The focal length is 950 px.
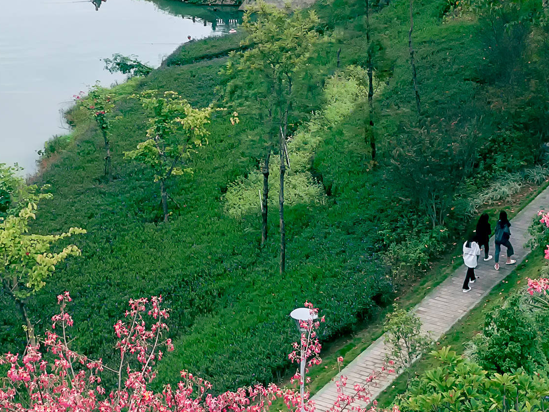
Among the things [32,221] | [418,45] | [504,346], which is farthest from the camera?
[418,45]

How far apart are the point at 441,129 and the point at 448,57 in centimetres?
1132

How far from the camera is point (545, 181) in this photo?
24276 mm

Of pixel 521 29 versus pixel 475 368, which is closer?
pixel 475 368

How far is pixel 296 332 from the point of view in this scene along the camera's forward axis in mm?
20648

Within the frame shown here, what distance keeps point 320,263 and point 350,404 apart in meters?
11.0

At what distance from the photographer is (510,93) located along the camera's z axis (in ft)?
92.6

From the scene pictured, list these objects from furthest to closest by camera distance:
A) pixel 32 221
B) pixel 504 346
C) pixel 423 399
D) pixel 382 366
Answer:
pixel 32 221 > pixel 382 366 > pixel 504 346 > pixel 423 399

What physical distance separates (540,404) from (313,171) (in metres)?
17.2

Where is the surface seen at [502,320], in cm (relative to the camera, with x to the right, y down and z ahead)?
(359, 180, 1469)

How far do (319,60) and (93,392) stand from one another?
784 inches

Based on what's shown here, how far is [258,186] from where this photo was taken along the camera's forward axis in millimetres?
28836

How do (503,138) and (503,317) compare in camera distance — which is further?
(503,138)

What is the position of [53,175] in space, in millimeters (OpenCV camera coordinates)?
(-7457, -983, 33180)

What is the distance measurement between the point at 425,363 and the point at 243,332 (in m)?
5.10

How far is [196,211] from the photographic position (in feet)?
94.1

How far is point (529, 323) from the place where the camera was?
48.9ft

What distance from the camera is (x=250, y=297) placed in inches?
904

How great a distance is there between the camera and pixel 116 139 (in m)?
36.2

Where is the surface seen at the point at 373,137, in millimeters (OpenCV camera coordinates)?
(2930, -2007, 28255)

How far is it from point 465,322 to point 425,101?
40.9 feet

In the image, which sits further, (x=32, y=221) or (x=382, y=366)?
(x=32, y=221)

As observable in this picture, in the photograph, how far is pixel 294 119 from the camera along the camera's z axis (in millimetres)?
27956
